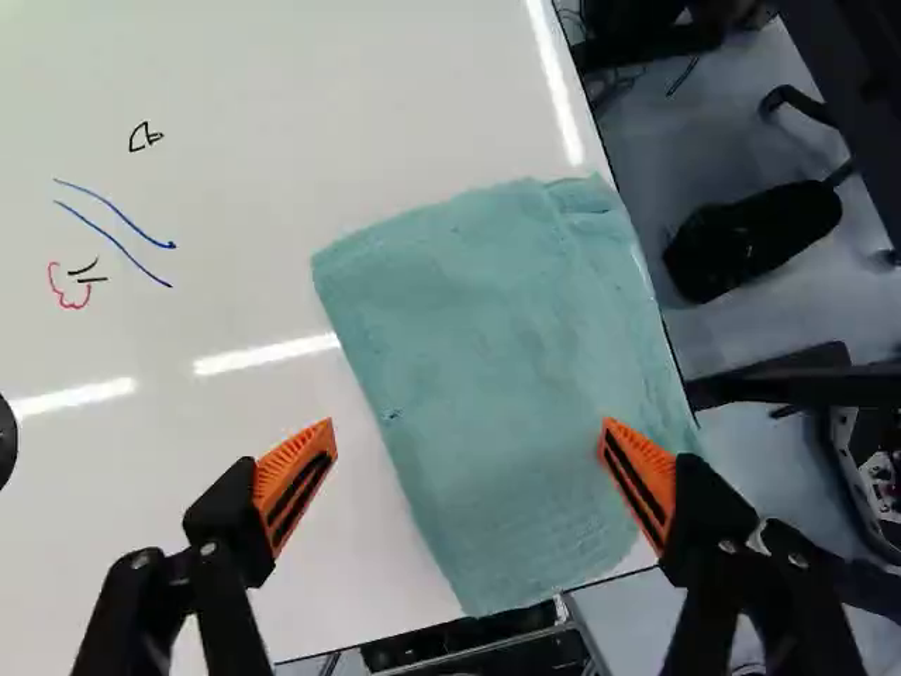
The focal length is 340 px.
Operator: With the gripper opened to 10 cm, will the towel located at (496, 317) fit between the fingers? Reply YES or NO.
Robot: NO.
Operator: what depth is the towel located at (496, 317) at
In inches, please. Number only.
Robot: 8.3
